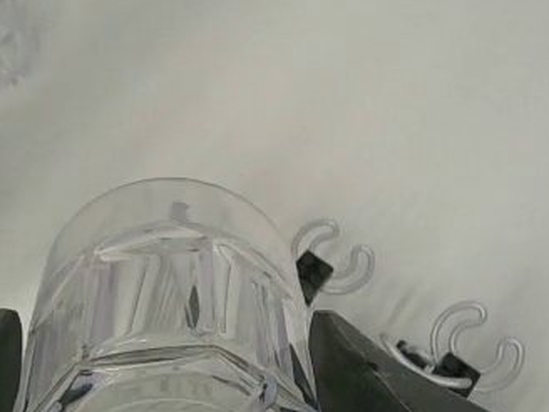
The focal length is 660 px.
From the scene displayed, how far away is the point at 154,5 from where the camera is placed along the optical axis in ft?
1.740

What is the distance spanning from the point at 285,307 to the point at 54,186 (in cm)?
34.9

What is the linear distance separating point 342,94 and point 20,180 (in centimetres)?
24.6

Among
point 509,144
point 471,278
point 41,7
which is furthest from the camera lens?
point 41,7

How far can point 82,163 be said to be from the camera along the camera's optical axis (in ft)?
1.540

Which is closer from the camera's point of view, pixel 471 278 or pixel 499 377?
pixel 499 377

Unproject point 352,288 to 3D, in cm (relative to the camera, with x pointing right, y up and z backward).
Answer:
(5.0, -5.5, -44.0)

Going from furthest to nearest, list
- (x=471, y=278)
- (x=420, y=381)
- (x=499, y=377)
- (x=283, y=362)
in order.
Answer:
(x=471, y=278), (x=499, y=377), (x=283, y=362), (x=420, y=381)

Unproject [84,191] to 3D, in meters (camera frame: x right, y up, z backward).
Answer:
(-0.137, 0.010, -0.460)

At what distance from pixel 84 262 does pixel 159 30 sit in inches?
15.81

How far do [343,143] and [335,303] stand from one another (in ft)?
0.394

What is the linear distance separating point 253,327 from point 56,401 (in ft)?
0.143

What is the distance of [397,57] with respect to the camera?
0.518 metres

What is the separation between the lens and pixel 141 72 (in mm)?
503

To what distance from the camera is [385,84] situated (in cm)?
50.7

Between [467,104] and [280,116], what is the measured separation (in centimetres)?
13.6

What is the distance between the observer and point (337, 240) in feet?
1.494

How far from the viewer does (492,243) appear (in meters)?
0.459

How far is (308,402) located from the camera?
0.131m

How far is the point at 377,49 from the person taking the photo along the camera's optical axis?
521 mm

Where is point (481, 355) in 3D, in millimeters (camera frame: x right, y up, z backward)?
(129, -95, -428)

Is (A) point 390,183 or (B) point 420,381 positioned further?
(A) point 390,183

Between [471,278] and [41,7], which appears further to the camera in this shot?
[41,7]
